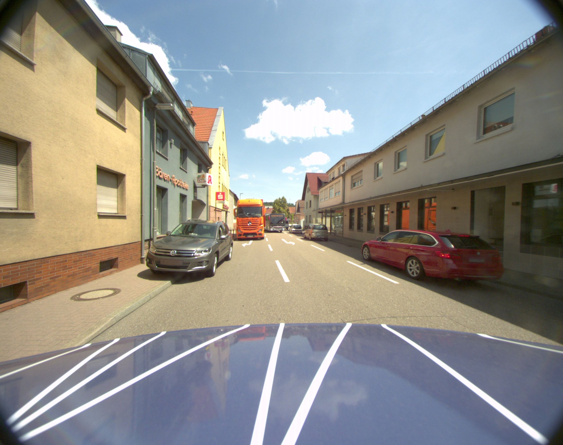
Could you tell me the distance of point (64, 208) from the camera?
166 inches

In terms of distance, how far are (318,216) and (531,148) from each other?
99.6ft

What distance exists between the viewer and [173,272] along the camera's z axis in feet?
16.3

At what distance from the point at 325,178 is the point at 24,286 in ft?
126

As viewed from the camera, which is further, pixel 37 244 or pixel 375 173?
pixel 375 173

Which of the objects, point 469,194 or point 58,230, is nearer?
point 58,230

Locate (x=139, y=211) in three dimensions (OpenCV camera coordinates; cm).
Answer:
(-489, -46, 675)

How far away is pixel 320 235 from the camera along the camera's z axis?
17219 mm

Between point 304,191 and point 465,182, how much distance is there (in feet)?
124

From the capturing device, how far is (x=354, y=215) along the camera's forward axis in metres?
18.7

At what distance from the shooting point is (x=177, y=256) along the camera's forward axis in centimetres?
550

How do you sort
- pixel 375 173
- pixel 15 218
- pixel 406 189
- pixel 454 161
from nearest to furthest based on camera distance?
pixel 15 218, pixel 454 161, pixel 406 189, pixel 375 173

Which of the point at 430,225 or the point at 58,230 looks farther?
the point at 430,225

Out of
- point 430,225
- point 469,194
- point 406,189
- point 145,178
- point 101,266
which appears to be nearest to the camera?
point 101,266

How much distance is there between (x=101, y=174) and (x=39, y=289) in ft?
10.1

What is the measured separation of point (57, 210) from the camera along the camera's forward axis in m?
4.08

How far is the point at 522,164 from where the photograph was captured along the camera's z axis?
6233 millimetres

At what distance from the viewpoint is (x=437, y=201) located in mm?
9324

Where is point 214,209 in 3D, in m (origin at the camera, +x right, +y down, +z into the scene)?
(-6.34, -1.44, 18.41)

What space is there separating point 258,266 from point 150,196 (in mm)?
4900

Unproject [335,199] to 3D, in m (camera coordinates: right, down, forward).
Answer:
(6.30, -2.99, 23.58)

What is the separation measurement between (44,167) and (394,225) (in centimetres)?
1470

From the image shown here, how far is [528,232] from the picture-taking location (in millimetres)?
6202
